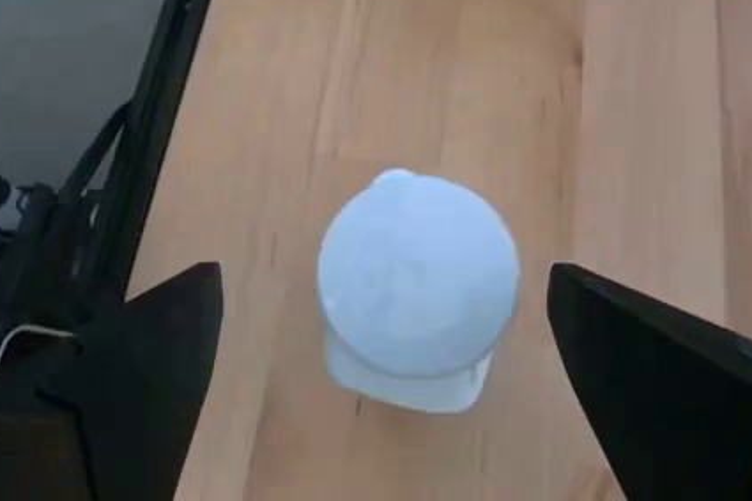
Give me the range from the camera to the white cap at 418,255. around 4.4 in
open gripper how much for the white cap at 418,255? around 1.5 in
